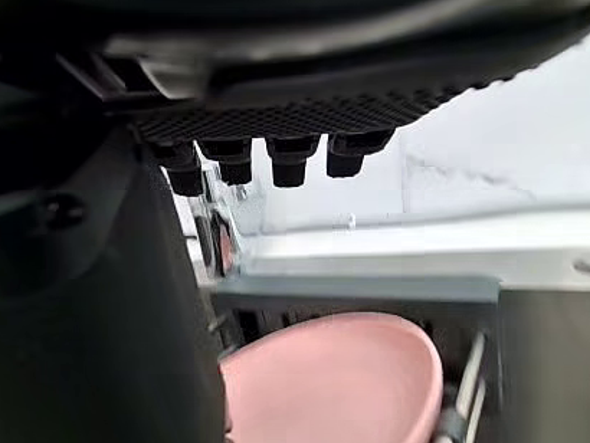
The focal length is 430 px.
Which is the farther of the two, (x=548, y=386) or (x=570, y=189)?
(x=570, y=189)

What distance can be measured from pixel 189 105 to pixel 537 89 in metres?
0.400

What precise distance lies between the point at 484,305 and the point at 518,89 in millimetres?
207

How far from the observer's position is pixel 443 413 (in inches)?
8.12

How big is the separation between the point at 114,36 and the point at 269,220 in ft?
1.587

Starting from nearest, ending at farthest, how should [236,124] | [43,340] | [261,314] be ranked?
1. [43,340]
2. [236,124]
3. [261,314]

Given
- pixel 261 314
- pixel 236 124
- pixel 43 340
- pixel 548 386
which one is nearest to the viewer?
pixel 43 340

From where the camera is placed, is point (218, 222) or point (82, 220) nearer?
point (82, 220)

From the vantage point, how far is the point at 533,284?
10.71 inches

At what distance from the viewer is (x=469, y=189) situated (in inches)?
16.81

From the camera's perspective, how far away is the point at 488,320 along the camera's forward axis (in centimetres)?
27.9

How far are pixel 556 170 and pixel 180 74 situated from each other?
41.5 centimetres

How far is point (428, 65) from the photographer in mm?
54

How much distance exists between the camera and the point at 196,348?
56 mm

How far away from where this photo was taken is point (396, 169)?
451 mm

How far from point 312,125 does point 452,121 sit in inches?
14.73

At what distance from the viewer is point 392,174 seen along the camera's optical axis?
45.5cm

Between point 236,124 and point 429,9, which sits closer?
point 429,9

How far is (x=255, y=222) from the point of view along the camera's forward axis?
48.0 centimetres

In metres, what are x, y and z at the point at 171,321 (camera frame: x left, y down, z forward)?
(0.015, 0.012, 0.052)

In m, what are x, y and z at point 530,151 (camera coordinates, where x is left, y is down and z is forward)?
(-0.198, -0.058, 0.400)

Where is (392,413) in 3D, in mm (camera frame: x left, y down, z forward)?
(-52, 103, 231)
